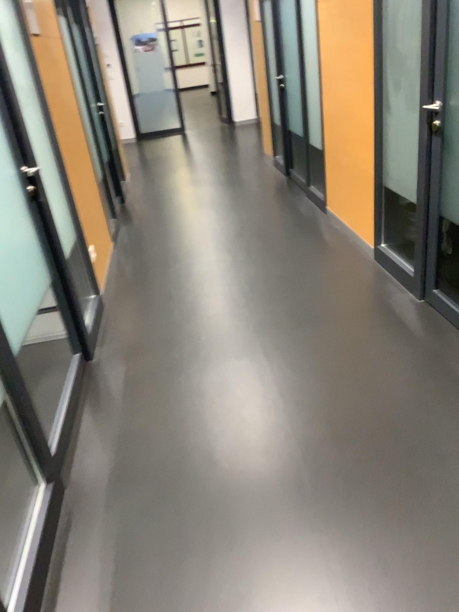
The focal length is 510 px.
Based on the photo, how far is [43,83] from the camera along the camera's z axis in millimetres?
2705

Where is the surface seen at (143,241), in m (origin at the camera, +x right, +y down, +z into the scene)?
(-0.72, -0.49, 4.31)

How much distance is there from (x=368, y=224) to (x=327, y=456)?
2014 millimetres

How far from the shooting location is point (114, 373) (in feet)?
8.46

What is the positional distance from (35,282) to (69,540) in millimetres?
952

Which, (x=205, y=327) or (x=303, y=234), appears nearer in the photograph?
(x=205, y=327)

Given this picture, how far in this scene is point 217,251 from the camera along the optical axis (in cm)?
389

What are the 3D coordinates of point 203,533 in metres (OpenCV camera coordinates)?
(-0.08, 0.75, 1.65)

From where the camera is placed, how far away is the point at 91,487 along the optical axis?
6.20ft

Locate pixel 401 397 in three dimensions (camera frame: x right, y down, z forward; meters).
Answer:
(0.71, 0.40, 2.11)

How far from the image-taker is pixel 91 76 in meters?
4.13

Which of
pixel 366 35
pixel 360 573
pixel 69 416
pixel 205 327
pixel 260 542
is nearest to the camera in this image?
pixel 360 573

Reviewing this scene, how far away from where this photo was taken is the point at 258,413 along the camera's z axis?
2146 mm

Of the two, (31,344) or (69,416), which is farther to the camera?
(31,344)

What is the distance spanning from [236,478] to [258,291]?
1504mm

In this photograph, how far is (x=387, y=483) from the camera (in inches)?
68.0

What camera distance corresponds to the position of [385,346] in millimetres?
2447

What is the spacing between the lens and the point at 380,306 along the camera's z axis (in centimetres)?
281

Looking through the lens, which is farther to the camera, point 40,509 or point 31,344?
point 31,344

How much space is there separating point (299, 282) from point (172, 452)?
5.08 ft

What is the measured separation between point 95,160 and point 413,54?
2225mm

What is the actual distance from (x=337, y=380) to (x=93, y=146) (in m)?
2.56

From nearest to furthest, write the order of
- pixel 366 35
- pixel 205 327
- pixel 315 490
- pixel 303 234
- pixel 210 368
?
pixel 315 490
pixel 210 368
pixel 205 327
pixel 366 35
pixel 303 234
